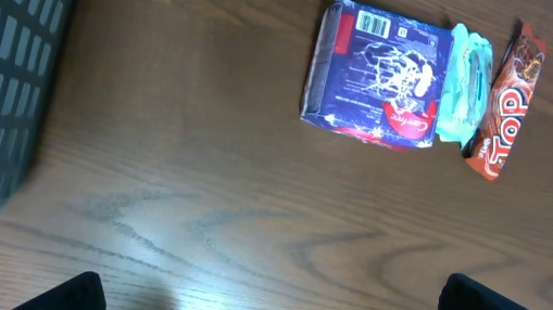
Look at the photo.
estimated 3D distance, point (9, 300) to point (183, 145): 22.6 cm
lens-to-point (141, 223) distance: 35.4 cm
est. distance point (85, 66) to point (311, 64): 22.7 cm
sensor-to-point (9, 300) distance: 33.1 cm
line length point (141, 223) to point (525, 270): 47.1 cm
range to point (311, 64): 38.3 cm
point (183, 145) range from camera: 36.0 cm
